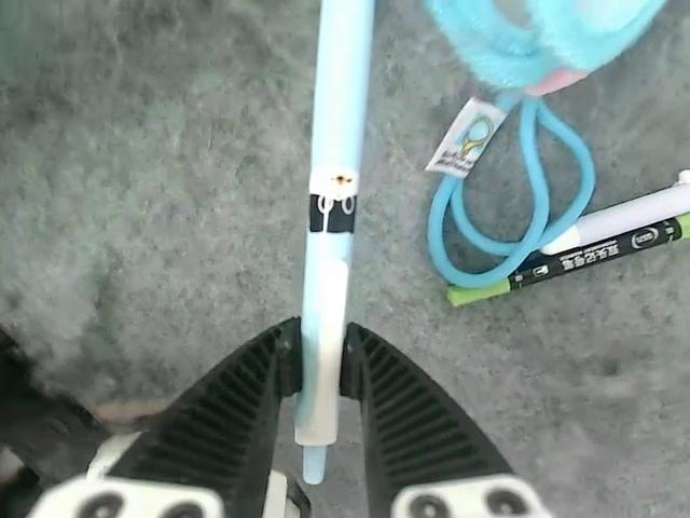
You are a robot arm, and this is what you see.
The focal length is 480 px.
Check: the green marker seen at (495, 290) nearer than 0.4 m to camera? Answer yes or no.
yes

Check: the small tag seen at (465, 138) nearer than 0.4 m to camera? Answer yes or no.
yes

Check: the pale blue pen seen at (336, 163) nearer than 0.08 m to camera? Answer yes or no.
no

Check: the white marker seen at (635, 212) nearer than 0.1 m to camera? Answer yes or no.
no

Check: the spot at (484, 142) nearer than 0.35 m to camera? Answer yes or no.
yes

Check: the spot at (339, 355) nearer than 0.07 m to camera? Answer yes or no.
no

